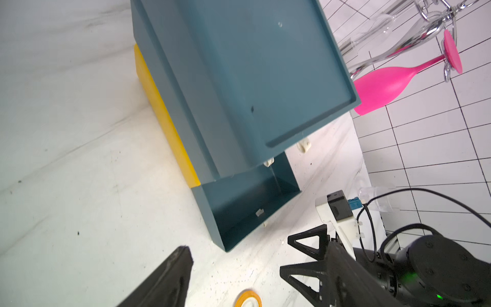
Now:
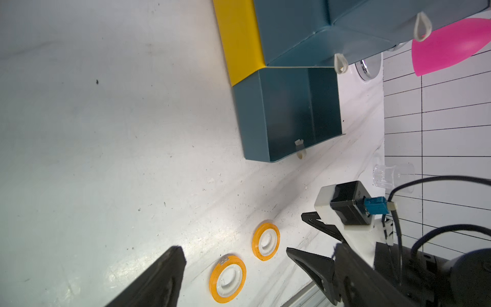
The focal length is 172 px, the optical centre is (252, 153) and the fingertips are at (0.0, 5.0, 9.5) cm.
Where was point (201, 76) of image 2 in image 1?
[162, 189]
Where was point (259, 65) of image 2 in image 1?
[198, 182]
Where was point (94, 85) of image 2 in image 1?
[76, 236]
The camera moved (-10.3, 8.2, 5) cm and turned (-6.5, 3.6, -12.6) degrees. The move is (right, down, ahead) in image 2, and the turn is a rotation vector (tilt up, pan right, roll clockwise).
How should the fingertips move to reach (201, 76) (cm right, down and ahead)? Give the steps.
In image 1: (162, 189)
Lens distortion: small, but non-square pixels can throw off triangulation
Estimated depth ≈ 22.2 cm
Right of the camera ≈ -6.5 cm
Down from the camera ≈ -9.4 cm
Offset = (right, down, depth) - fingertips = (-6.5, -9.4, 22.2) - (0.0, 5.0, 9.5) = (-6.5, -14.4, 12.7) cm
Would closing now pinch that exact spot? no
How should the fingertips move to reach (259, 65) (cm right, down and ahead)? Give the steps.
In image 1: (198, 182)
Lens distortion: small, but non-square pixels can throw off triangulation
Estimated depth ≈ 18.8 cm
Right of the camera ≈ 0.7 cm
Down from the camera ≈ -9.1 cm
Offset = (right, down, depth) - fingertips = (0.7, -9.1, 18.8) - (0.0, 5.0, 9.5) = (0.7, -14.1, 9.3) cm
Would closing now pinch that exact spot? no
